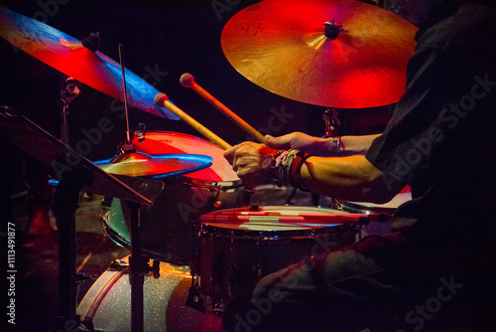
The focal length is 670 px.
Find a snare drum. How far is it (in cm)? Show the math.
Position in the image: (259, 247)
Edges: (191, 268), (356, 225)
Apparent span = √((356 - 191)² + (268 - 225)²) = 171 px
Physical span ≈ 36.0 cm
Distance from the camera = focal length × physical span / apparent span = 670 × 36.0 / 171 = 141.1 cm
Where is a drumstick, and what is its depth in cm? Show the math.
Position in the image: (220, 106)
Edges: (182, 76), (264, 141)
Apparent span = √((264 - 182)² + (141 - 76)²) = 105 px
Physical span ≈ 24.0 cm
Distance from the camera = focal length × physical span / apparent span = 670 × 24.0 / 105 = 153.1 cm
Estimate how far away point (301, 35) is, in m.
1.52
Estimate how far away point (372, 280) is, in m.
1.16
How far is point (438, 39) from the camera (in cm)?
107.8
